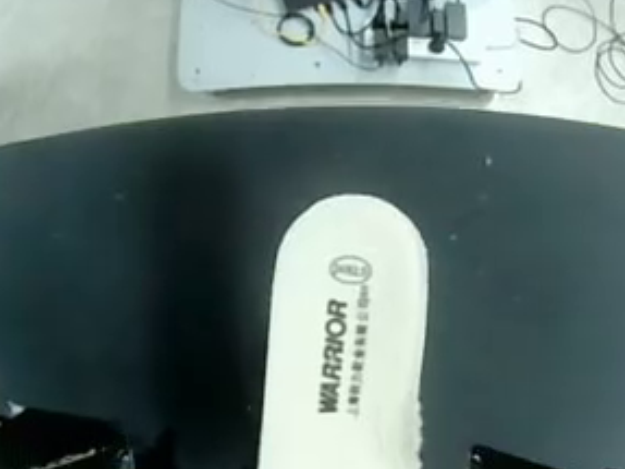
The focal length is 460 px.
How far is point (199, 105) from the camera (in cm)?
104.3
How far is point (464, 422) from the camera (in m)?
0.366
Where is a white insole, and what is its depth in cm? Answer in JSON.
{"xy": [340, 413], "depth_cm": 20.0}
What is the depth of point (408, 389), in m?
0.197
